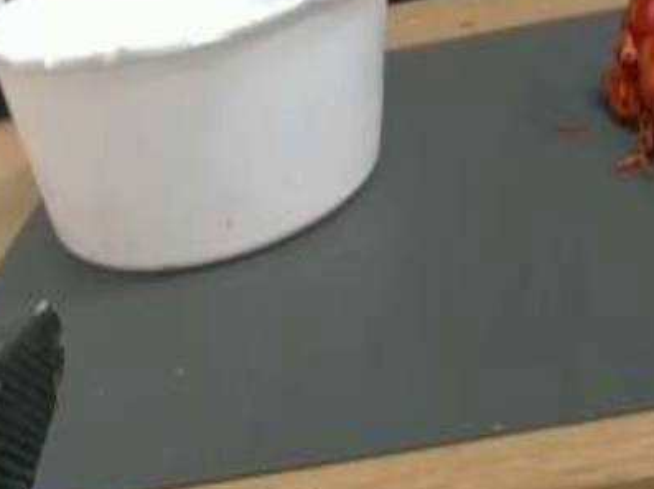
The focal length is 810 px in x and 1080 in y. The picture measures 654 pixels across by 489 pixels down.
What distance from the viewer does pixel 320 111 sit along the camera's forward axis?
418mm

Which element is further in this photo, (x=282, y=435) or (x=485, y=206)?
(x=485, y=206)

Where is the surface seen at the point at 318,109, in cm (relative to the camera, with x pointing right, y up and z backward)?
(-0.4, 5.2, -41.8)

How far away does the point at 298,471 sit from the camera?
11.74 inches

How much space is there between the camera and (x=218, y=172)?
15.93 inches

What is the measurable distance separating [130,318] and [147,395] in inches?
2.27

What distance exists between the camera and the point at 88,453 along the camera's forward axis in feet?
1.05

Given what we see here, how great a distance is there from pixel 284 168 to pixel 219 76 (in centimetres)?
5.1

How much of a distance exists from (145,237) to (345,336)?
0.417 feet

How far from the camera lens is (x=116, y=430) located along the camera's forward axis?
329mm

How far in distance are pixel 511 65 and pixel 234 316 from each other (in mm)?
304

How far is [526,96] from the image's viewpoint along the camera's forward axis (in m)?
0.54

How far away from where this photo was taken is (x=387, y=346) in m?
0.35

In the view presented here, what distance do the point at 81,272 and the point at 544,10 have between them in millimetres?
444

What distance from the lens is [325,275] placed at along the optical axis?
0.39 metres

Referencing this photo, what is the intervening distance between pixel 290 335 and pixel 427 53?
1.066 feet

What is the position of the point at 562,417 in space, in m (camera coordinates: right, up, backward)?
(0.088, -0.049, -0.302)

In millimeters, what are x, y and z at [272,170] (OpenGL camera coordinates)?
(-28, 28, -413)

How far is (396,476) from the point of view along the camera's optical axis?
0.29 m
